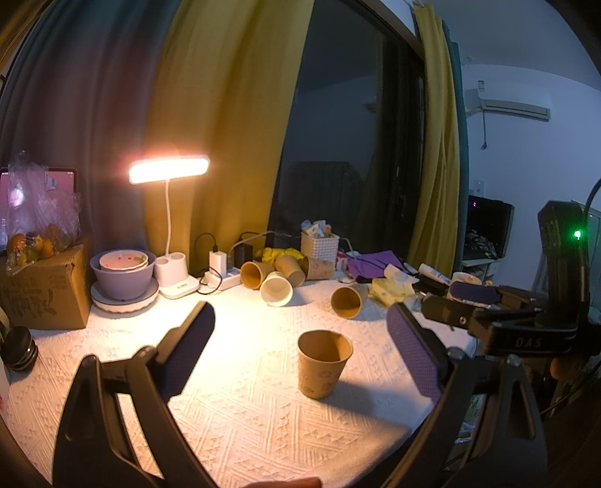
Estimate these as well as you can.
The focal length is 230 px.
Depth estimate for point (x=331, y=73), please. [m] Approx. 0.954 meters
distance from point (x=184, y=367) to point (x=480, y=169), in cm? Approx. 238.2 centimeters
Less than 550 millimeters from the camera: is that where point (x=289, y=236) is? No
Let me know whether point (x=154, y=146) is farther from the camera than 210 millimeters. Yes
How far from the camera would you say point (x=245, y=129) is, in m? Approx. 0.530 meters
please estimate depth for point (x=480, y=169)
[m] Approx. 1.551 meters
